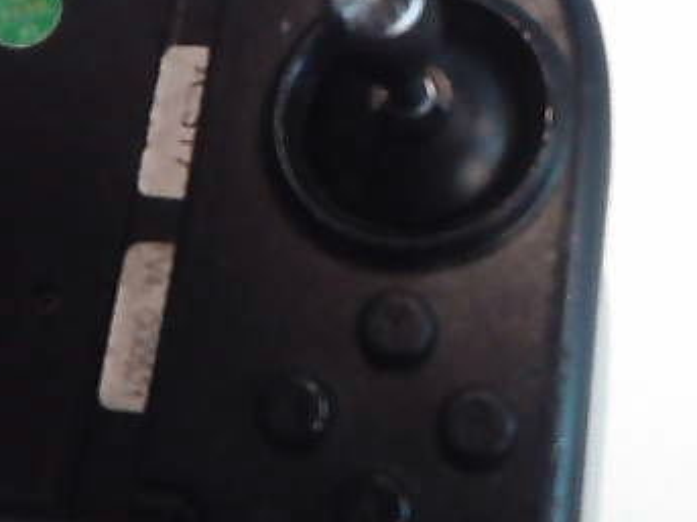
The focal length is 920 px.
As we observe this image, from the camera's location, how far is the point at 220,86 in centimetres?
11.2

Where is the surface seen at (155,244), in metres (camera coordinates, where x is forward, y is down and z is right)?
(0.116, -0.002, -0.023)

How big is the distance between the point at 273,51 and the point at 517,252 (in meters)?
0.038

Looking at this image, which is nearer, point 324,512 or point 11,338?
point 324,512

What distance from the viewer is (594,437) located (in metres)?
0.129

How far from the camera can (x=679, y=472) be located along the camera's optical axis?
0.125 metres

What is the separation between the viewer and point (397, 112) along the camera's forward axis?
0.329ft

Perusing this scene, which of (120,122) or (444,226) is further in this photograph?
(120,122)

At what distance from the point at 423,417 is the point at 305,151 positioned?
0.107ft

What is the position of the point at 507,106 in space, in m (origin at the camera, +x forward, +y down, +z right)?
(0.102, -0.017, 0.017)

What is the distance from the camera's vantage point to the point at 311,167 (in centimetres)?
10.4

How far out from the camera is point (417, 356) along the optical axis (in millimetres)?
95

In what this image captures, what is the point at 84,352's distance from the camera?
0.115m

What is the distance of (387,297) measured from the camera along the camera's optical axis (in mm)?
98

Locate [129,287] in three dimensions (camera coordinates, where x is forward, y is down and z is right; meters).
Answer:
(0.116, 0.003, -0.026)

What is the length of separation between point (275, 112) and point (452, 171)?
0.021 metres

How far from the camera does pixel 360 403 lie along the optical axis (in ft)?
0.314

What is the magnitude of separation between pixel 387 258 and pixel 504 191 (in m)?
0.015

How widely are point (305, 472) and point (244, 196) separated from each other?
3.2cm

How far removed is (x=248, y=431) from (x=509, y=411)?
0.027 meters
